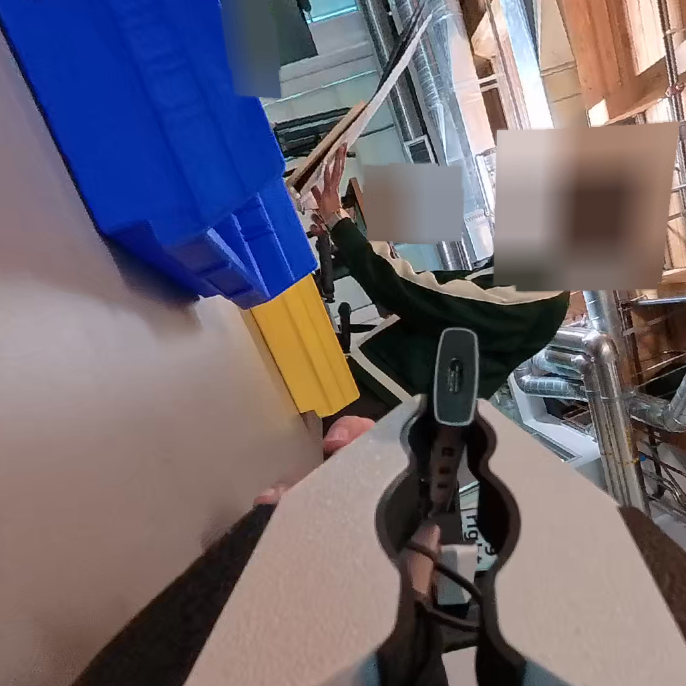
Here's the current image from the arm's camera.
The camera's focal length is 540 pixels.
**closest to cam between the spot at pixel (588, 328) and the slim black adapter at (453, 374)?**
The slim black adapter at (453, 374) is nearer the lens.

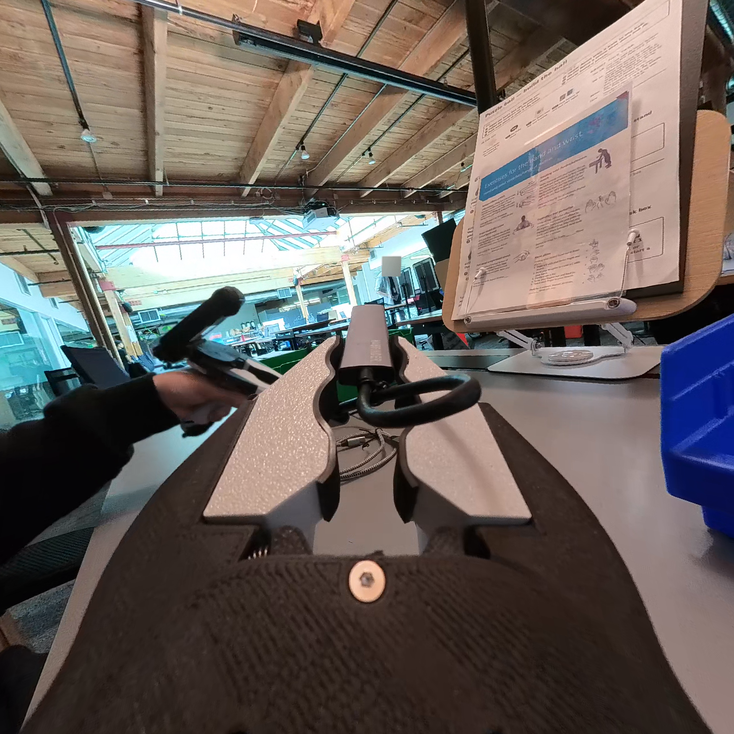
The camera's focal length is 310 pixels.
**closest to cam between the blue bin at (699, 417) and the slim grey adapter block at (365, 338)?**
The slim grey adapter block is nearer the lens.

